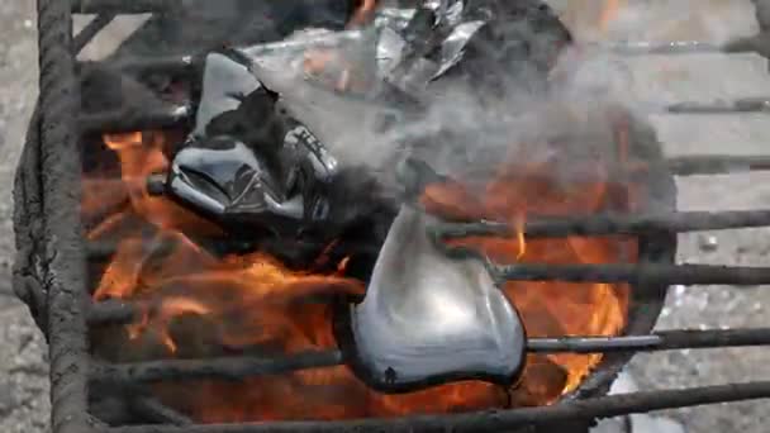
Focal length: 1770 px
> Judging by the image, how wide do you think the shiny metallic piece located at [432, 315] is? Roughly is fine.
120 mm.
> What's the range from the camera to the shiny metallic piece located at [432, 315]? Roughly is fine.
1198 mm.
